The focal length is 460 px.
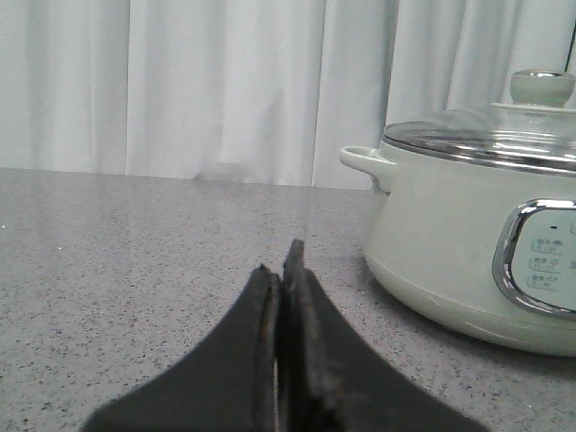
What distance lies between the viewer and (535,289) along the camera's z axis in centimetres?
28.9

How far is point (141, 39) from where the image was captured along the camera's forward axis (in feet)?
2.351

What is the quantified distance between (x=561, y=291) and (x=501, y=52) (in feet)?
1.959

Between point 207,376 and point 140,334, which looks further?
point 140,334

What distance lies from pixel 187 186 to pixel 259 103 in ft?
0.596

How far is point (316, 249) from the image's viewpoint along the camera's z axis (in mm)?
505

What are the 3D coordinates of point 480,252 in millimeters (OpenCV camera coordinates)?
(125, 23, 304)

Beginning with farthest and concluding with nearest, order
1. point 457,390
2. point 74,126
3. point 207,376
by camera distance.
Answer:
point 74,126, point 457,390, point 207,376

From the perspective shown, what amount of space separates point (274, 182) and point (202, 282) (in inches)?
16.36

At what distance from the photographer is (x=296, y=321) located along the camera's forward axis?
3.69 inches

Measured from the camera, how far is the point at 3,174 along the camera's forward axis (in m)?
0.739

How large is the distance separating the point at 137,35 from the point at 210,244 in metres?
0.409

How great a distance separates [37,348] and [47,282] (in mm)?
102

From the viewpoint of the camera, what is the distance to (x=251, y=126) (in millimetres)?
771

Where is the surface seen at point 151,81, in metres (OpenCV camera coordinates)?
(-0.221, -0.217, 0.741)

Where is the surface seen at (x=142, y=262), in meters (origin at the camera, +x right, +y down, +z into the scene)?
(-0.137, 0.044, 0.439)

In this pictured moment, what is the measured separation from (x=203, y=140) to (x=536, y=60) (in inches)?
22.06

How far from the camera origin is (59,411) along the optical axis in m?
0.247

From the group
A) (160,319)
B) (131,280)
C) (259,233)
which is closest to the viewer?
(160,319)

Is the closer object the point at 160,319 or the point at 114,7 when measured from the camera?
the point at 160,319

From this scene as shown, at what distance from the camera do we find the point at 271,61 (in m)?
0.739

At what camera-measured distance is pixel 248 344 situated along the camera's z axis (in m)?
0.074

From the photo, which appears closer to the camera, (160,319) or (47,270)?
(160,319)
